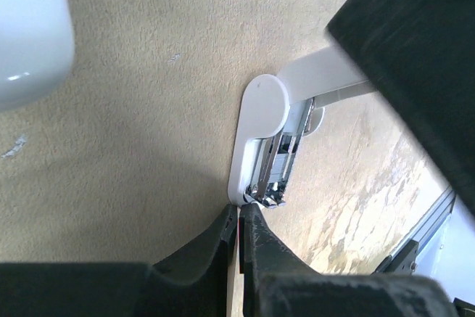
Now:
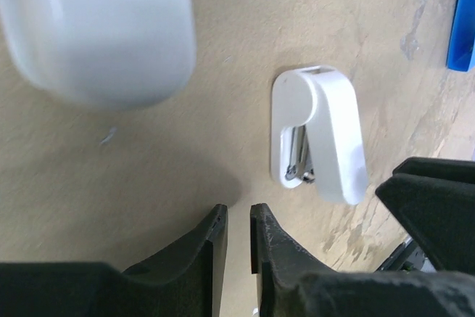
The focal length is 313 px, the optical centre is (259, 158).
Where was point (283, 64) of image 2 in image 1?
[247, 65]
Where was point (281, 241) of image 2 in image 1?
on the gripper
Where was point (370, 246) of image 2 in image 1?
[353, 262]
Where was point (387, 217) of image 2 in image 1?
[372, 230]
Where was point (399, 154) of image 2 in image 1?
[383, 164]
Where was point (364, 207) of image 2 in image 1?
[346, 221]
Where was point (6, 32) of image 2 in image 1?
out of view
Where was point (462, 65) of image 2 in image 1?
hidden
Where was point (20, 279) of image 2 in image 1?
on the gripper
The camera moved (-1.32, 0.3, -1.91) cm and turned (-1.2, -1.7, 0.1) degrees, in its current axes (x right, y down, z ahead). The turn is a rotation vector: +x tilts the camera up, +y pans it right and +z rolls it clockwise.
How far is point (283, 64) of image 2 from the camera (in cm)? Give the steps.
In image 1: (247, 65)
Lens distortion: small
Corrected for the turn = (247, 65) rotated by (1.2, 1.7, -0.1) degrees = (256, 58)
Shift in x = 256 - 283 = -27 px
Pixels from centre = 256 - 259 = -3 px
Depth = (focal length · move right - pixels from centre · move ahead) / shift = (313 · (-1.32) - (-3) · (-1.91)) / (-27) = (-413.16 - 5.73) / (-27) = -418.89 / (-27) = 15.5 cm
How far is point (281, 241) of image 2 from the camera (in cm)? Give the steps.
In image 1: it moves with the camera, so can't triangulate
Depth ≈ 9.7 cm
